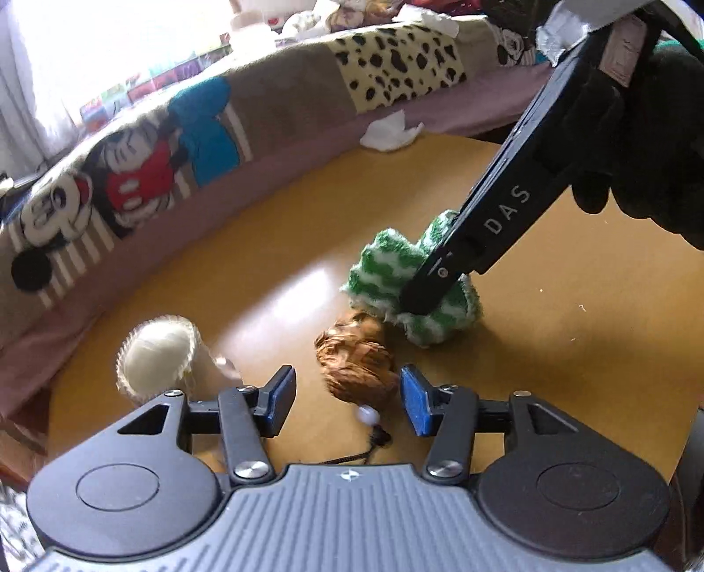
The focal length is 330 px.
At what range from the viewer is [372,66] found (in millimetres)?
426

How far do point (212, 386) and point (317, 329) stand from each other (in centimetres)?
9.9

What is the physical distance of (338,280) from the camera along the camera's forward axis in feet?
0.824

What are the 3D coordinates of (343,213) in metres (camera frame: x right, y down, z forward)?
(-0.005, -0.081, 0.329)

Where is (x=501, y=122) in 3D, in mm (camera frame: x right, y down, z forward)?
(324, -363, 577)

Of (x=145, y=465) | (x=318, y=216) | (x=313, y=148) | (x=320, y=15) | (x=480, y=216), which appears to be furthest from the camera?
(x=320, y=15)

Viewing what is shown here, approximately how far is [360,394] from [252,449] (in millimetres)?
79

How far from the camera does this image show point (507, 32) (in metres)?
0.558

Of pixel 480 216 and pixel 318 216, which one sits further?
pixel 318 216

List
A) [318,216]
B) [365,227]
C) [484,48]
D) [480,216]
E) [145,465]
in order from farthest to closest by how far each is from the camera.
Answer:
[484,48] > [318,216] > [365,227] > [480,216] > [145,465]

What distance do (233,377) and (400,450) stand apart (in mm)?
89

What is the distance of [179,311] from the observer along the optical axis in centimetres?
28.9

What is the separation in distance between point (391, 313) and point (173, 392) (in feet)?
0.383

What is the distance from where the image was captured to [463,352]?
174 millimetres

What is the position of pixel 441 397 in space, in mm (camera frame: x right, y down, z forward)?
(32, 35, 105)

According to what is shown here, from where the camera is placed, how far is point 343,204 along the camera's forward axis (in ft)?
1.122

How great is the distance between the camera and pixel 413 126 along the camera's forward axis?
1.527 feet

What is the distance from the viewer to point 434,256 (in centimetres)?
14.1

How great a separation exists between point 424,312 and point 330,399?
7.0 cm

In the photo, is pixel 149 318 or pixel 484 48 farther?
pixel 484 48

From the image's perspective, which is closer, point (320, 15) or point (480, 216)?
point (480, 216)

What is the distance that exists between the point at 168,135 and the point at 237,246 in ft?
0.549

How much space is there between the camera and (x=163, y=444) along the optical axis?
0.060 meters
